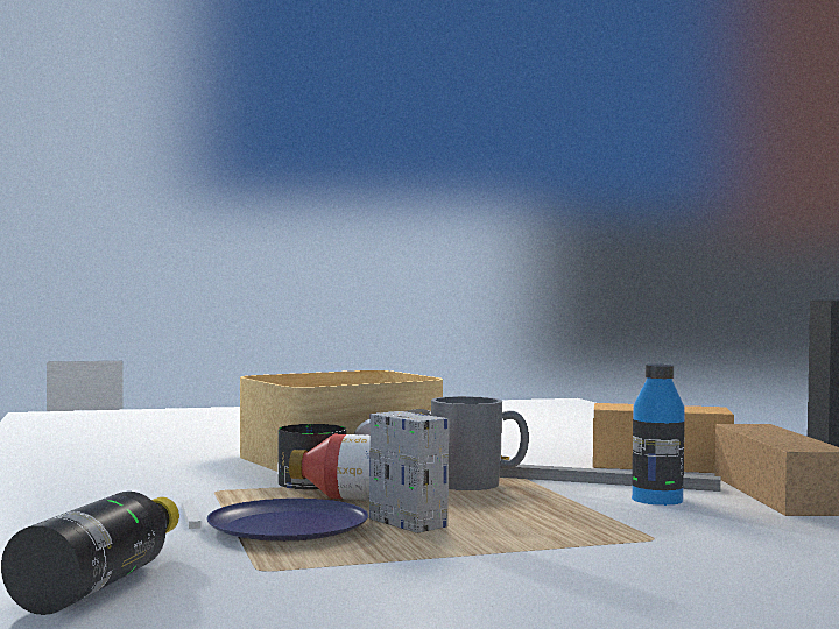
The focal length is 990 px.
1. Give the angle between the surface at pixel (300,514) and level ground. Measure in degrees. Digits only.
2
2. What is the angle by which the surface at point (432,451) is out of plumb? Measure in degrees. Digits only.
0
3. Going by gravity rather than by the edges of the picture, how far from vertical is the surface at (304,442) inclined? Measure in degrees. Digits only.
0
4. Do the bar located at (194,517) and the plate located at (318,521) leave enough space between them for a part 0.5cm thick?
Yes.
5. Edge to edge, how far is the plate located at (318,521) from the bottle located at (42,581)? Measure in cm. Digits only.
4.5
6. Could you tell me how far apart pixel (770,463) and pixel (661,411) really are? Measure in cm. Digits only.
12.2
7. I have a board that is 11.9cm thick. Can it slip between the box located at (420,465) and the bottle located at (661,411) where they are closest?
Yes.
